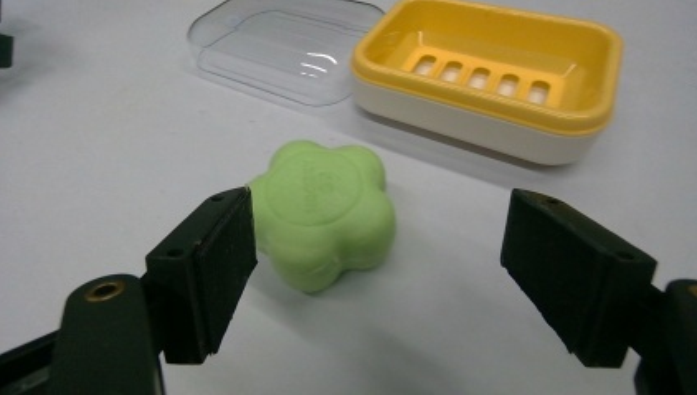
1. Estimate how far from the lens point (421, 151) is. Round it.
approximately 20 centimeters
2. What distance separates point (388, 232) from the camera? Round it.
approximately 14 centimeters
3. Point (379, 218) is how far from point (431, 357)? Round it.
approximately 6 centimeters
4. Identify the one closer to the camera: point (379, 218) or point (696, 210).
point (379, 218)
